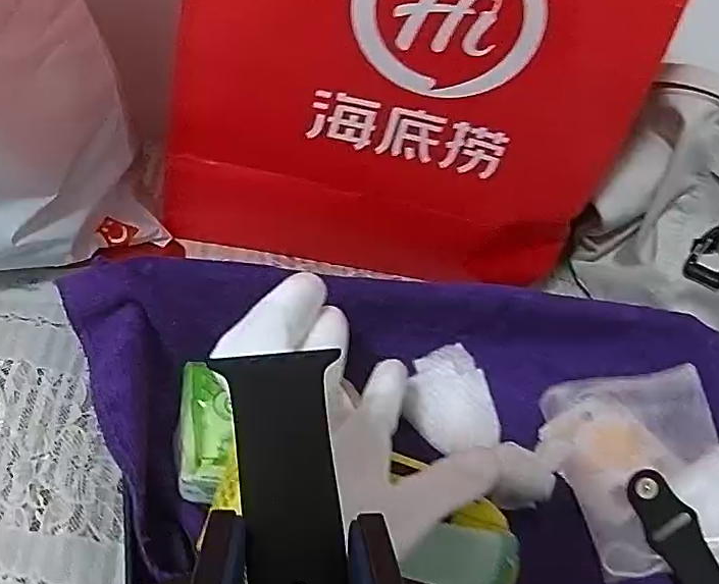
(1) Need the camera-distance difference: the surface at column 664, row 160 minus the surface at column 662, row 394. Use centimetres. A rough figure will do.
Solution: 5
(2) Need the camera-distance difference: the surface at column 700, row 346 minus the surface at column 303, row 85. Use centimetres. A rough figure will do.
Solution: 7
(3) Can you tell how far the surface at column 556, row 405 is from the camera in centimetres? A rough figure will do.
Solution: 30
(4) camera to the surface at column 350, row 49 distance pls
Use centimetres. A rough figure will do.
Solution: 26
